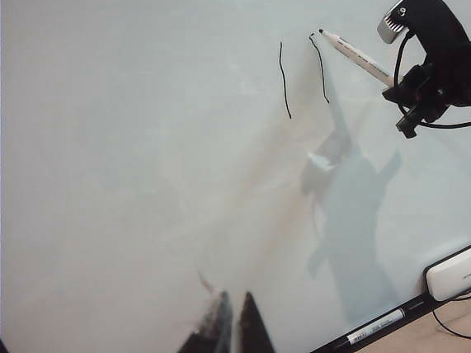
Prompt: What's the along-axis gap between the gripper tips and the whiteboard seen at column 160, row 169? Roughly is fine.
Response: ~35 cm.

Prompt: Please say whether the whiteboard lies to the right of the robot's hand.
Response: No.

